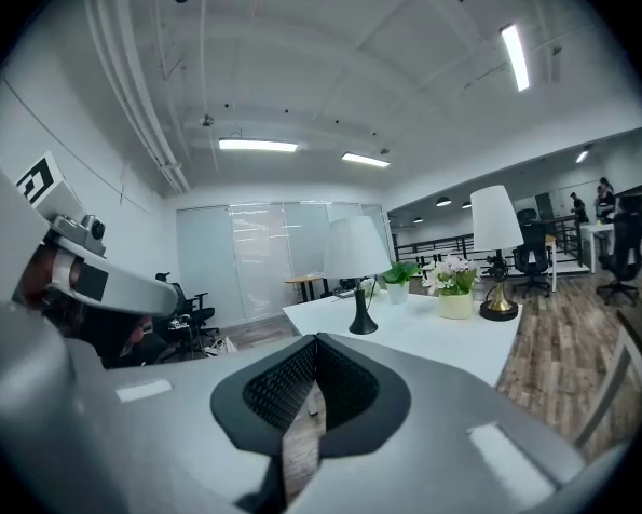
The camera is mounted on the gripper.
Input: The surface at (314, 232) is how far from the camera? I need it in meters. Round it. Number only.
Output: 3.6
Input: The pink potted flowers seen at (454, 278) is how far from the camera? I need it in meters. Round it. Number only.
Output: 0.4
Input: The surface at (218, 333) is how far from the camera? I need it in meters. Round it. Number only.
Output: 2.3
Input: The surface at (244, 275) is how far from the camera? I need it in meters. Round it. Number only.
Output: 2.9
Input: The surface at (367, 133) is how far from the camera? I need it in meters. Round it. Number only.
Output: 3.2
Input: The surface at (275, 178) is how far from the camera? I need it in meters. Round it. Number only.
Output: 3.4
Input: Let me know the depth of the surface at (434, 206). I need it in meters. Round it. Number only.
Output: 4.2
Input: Check whether the distance from the camera to the surface at (240, 180) is below 2 metres. True or false?
Output: false
